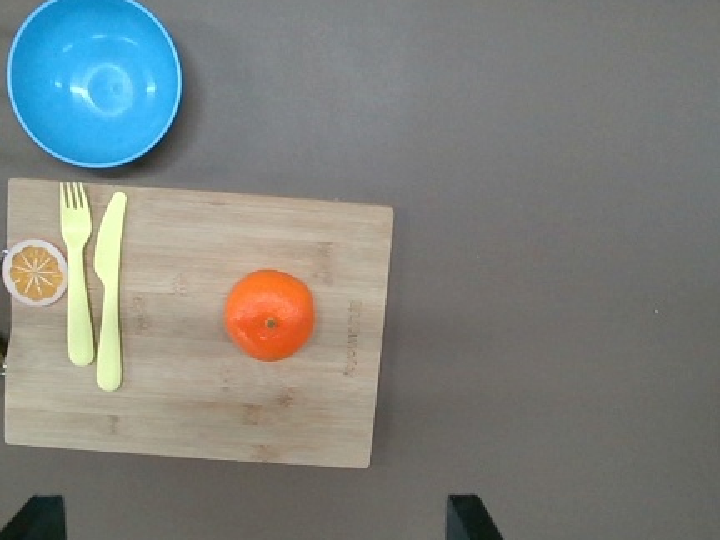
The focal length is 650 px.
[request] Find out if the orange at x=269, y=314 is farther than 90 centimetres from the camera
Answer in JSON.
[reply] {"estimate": false}
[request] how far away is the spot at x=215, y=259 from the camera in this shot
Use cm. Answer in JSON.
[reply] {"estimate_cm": 54.6}
